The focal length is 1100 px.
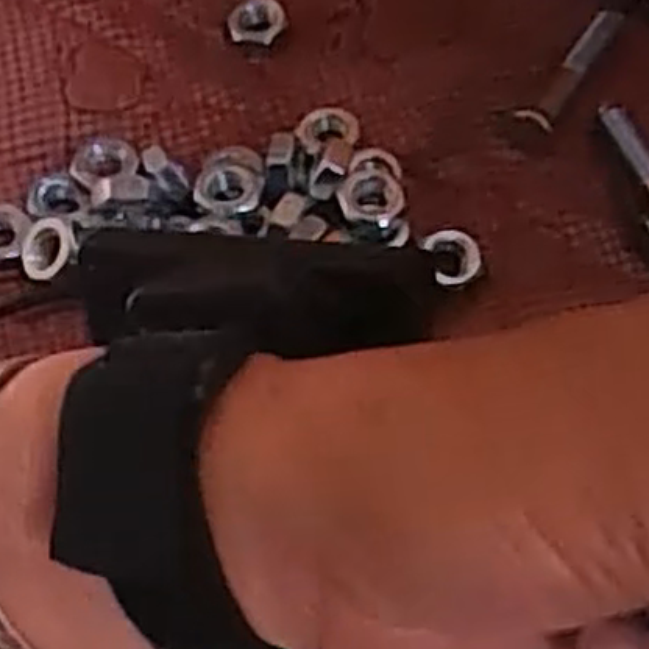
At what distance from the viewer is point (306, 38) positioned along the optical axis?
12.69 inches

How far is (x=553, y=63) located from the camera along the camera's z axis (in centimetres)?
31.1

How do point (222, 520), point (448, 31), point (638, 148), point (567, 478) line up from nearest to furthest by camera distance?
point (567, 478), point (222, 520), point (638, 148), point (448, 31)

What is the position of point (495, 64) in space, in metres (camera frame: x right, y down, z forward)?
(0.048, -0.073, 0.314)

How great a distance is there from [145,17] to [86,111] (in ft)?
0.122

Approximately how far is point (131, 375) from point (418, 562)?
0.056 m

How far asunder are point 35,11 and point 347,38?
0.291 feet

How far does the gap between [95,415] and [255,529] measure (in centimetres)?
3.2

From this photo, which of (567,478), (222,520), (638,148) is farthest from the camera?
(638,148)

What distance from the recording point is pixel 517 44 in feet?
1.042

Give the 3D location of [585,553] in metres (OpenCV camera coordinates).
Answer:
(0.037, 0.032, 0.152)

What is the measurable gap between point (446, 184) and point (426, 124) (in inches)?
0.77

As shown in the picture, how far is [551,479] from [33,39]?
0.736 feet

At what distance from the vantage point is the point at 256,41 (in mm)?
321

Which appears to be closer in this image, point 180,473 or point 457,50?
point 180,473

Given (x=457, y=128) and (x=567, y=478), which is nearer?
(x=567, y=478)

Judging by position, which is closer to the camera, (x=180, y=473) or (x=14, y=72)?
(x=180, y=473)

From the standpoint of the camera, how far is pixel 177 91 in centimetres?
31.6

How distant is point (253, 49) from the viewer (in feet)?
1.052

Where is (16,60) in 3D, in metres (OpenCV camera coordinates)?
(-0.085, -0.073, 0.316)

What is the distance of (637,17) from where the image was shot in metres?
0.327

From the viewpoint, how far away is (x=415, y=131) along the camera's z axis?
300 mm

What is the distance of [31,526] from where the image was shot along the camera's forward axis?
0.194 meters
